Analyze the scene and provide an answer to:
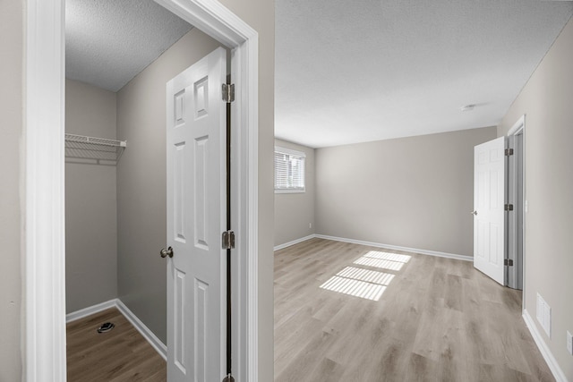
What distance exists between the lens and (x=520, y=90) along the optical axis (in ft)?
8.77

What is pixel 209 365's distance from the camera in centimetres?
127

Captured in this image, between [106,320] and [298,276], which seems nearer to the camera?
[106,320]

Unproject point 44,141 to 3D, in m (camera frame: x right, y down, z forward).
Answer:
(-0.57, -0.12, 0.57)

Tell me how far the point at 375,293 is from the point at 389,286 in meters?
0.34

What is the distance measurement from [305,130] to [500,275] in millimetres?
3649

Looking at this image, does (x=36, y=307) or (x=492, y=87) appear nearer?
(x=36, y=307)

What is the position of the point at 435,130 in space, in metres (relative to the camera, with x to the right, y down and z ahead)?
(2.79, -1.14, 4.50)

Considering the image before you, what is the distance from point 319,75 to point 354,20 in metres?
0.79

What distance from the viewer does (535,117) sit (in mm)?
2188

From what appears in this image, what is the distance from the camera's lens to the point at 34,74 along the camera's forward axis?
56 centimetres

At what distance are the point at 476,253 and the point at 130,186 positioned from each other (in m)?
5.01

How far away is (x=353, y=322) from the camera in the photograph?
2395 mm

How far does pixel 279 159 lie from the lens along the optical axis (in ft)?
17.2

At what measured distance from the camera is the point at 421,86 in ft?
8.49

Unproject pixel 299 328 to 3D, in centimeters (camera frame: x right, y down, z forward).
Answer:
(12, 132, 229)

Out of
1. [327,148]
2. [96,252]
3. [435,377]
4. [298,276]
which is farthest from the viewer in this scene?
[327,148]

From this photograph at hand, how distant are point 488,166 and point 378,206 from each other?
2225 mm

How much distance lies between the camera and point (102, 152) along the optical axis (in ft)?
8.27

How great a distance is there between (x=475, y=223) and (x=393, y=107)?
244cm

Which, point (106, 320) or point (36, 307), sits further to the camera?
point (106, 320)

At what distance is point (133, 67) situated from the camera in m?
2.09

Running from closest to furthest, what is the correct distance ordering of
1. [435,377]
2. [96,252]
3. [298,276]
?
[435,377]
[96,252]
[298,276]
